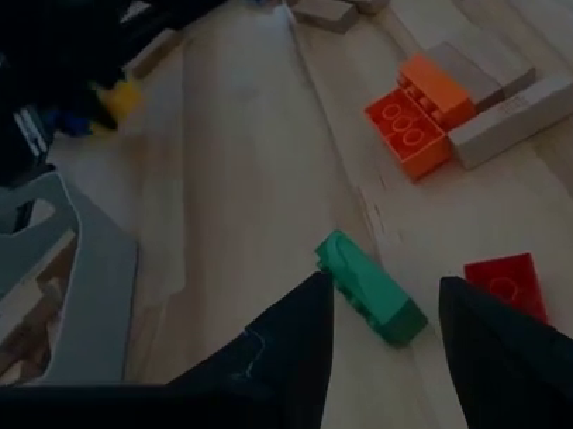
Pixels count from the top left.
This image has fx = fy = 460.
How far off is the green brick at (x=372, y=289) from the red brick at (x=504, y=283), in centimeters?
6.3 centimetres
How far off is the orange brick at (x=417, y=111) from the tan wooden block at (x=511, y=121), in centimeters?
6.2 centimetres
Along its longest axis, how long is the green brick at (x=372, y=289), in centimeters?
6.9 centimetres
